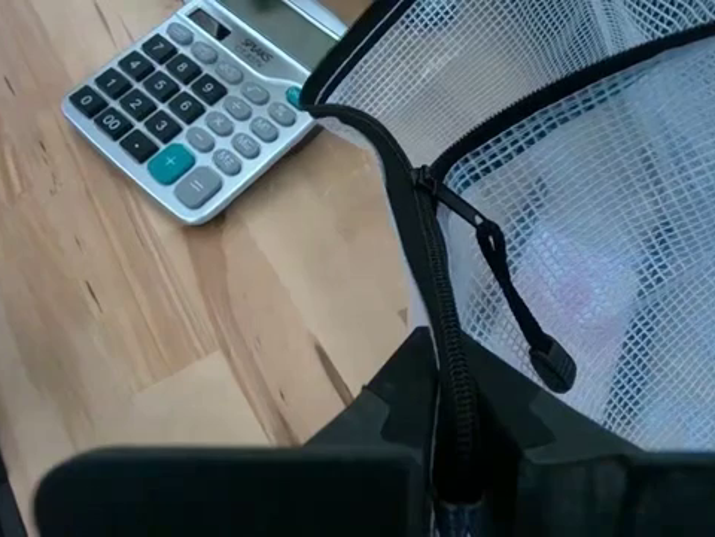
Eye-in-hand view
Prompt: I'm wondering how far point (2, 157) is from point (81, 41). Report lengths in centimetres. Round it. Format: JSON
Response: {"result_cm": 10}

Prompt: Which sits in front relative to the camera, point (560, 430) or point (124, 176)? Format: JSON
Response: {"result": "point (560, 430)"}

Prompt: Work out whether point (2, 157) or point (124, 387) is the more distant one. Format: JSON
Response: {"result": "point (2, 157)"}

